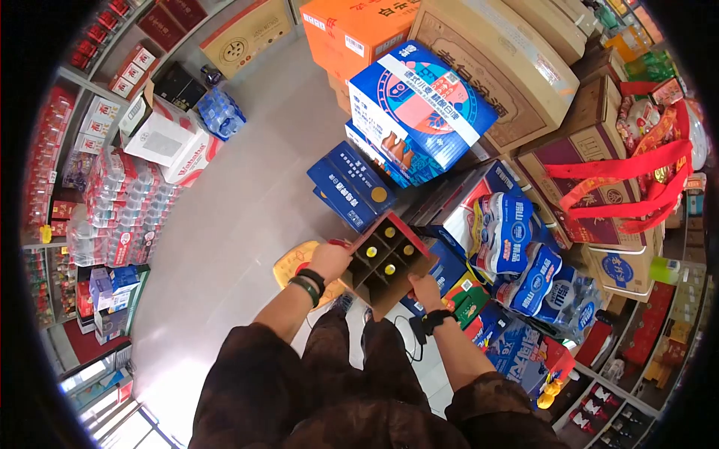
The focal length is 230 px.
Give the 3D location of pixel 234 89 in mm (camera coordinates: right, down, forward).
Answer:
(-884, -874, 1100)

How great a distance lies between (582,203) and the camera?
0.412m

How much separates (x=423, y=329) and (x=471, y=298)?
0.277 m

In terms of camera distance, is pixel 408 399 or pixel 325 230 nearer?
pixel 408 399

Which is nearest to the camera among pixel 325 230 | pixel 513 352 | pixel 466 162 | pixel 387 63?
pixel 387 63

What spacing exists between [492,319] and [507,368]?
7.37 inches

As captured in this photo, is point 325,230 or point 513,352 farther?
point 325,230

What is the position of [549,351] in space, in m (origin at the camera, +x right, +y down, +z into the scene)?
(0.512, 0.365, 0.438)

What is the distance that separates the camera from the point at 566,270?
0.556 meters

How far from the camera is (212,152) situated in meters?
1.121

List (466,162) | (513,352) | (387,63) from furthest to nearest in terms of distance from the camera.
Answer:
(466,162), (513,352), (387,63)

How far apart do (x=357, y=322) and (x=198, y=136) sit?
1.313 metres

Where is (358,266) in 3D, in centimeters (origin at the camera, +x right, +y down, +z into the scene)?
(-4.7, 14.5, 79.2)

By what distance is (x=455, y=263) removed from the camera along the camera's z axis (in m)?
0.661

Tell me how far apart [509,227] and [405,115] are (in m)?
0.347

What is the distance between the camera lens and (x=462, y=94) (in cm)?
42.6

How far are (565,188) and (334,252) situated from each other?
622 mm

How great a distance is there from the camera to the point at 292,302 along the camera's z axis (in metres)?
0.356

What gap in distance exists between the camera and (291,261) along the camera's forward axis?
932 millimetres

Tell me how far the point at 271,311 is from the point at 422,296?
0.328 m

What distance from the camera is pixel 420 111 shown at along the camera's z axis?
42.4cm

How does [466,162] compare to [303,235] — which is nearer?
[466,162]

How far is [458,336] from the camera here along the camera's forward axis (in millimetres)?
370
